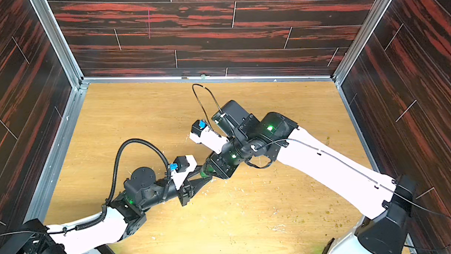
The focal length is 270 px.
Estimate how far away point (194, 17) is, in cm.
99.7
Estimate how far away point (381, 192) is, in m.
0.43
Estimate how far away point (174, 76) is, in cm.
126.3
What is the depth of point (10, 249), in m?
0.44
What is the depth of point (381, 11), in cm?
96.8
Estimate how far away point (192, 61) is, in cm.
118.0
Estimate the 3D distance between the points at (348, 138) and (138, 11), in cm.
91.8
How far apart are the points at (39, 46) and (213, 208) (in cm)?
82.9
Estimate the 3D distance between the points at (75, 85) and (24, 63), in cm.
35.9
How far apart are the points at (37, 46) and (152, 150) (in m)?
0.65
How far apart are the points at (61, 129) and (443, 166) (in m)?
1.27
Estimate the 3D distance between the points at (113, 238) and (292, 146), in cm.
42.4
